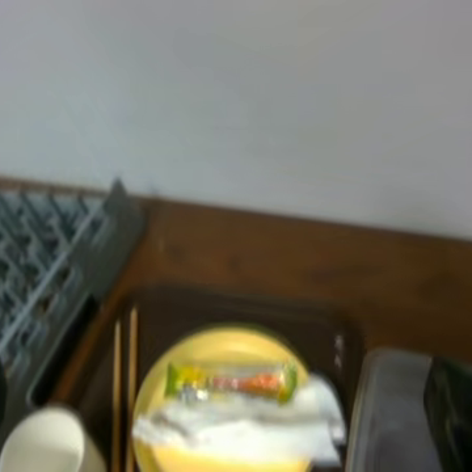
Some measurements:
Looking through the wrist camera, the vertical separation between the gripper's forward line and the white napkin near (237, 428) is twenty-seven centimetres down.
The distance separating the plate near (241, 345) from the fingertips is forty centimetres.
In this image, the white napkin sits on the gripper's right.
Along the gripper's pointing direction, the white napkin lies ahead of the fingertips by twenty-two centimetres.
